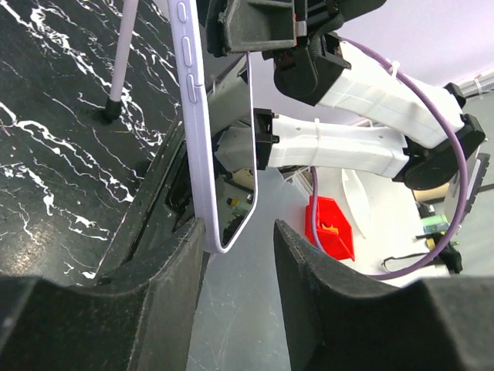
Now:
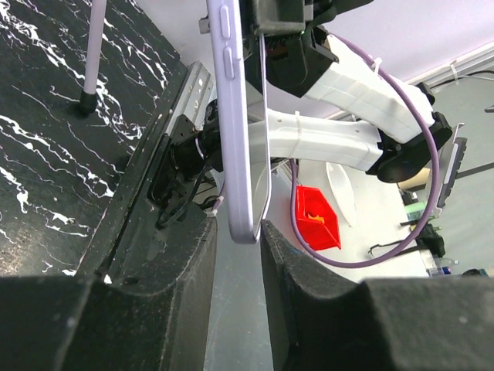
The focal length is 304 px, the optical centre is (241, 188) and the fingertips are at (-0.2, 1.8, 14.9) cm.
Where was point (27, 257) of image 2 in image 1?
[50, 258]
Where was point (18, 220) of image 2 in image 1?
[44, 222]
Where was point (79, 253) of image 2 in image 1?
[98, 256]
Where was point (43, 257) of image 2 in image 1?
[65, 259]
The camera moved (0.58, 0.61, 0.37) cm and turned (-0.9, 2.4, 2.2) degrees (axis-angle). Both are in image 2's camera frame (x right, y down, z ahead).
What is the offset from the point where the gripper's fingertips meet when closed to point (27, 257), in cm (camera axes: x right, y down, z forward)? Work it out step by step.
In image 1: (50, 258)
Lens distortion: small
Corrected for the turn = (50, 258) rotated by (0.9, -2.4, -2.2) degrees = (35, 263)
Parallax in x = 35 − 27 = 8 px, too small to triangulate
Depth ≈ 27.1 cm
Right of the camera ≈ -19.4 cm
Down from the camera ≈ 6.3 cm
From the fingertips = (right, down, depth) − fingertips = (-19.4, 6.3, 27.1) − (-0.2, 1.8, 14.9) = (-19.2, 4.5, 12.2) cm
Between the fingers? no
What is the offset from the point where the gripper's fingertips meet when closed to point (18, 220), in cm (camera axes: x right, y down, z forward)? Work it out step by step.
In image 1: (44, 222)
Lens distortion: small
Corrected for the turn = (44, 222) rotated by (0.9, -2.4, -2.2) degrees = (27, 226)
Parallax in x = 27 − 18 = 9 px, too small to triangulate
Depth ≈ 27.5 cm
Right of the camera ≈ -20.5 cm
Down from the camera ≈ 3.0 cm
From the fingertips = (right, down, depth) − fingertips = (-20.5, 3.0, 27.5) − (-0.2, 1.8, 14.9) = (-20.3, 1.2, 12.6) cm
Between the fingers? no
